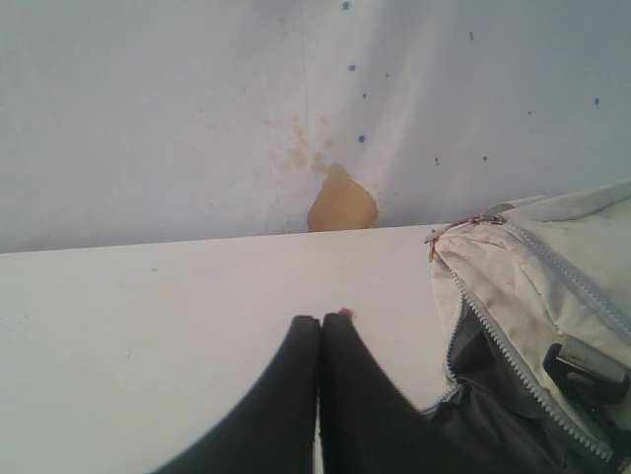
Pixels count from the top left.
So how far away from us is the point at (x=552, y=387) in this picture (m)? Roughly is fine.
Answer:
Its depth is about 0.32 metres.
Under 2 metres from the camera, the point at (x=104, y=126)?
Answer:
yes
